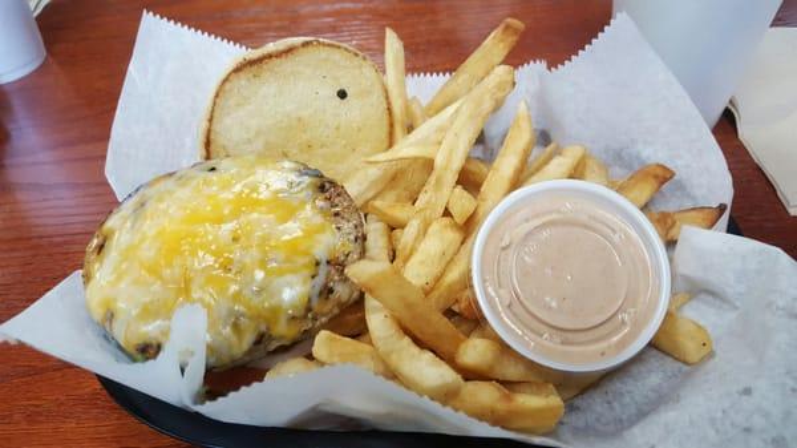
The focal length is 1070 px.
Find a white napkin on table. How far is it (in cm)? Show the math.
Pixel: (772, 112)
Endpoints: (769, 29), (789, 213)
Apparent span = √((789 − 769)² + (213 − 29)²) = 185 px
True span ≈ 9.1 cm
Depth = focal length × true span ÷ apparent span = 1070 × 9.1 ÷ 185 = 52.6 cm
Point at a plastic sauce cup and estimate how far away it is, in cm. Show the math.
Pixel: (593, 270)
Endpoints: (486, 220), (654, 331)
Apparent span = √((654 − 486)² + (331 − 220)²) = 201 px
True span ≈ 7.4 cm
Depth = focal length × true span ÷ apparent span = 1070 × 7.4 ÷ 201 = 39.4 cm
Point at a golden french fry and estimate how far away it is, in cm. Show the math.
Pixel: (486, 204)
Endpoints: (439, 307), (526, 108)
Apparent span = √((526 − 439)² + (307 − 108)²) = 217 px
True span ≈ 8.5 cm
Depth = focal length × true span ÷ apparent span = 1070 × 8.5 ÷ 217 = 41.9 cm
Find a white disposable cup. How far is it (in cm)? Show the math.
Pixel: (606, 204)
Endpoints: (470, 259), (670, 278)
Apparent span = √((670 − 470)² + (278 − 259)²) = 201 px
True span ≈ 7.5 cm
Depth = focal length × true span ÷ apparent span = 1070 × 7.5 ÷ 201 = 39.9 cm
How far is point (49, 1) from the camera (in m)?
0.639
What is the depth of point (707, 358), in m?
0.389
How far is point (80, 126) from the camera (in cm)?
54.8
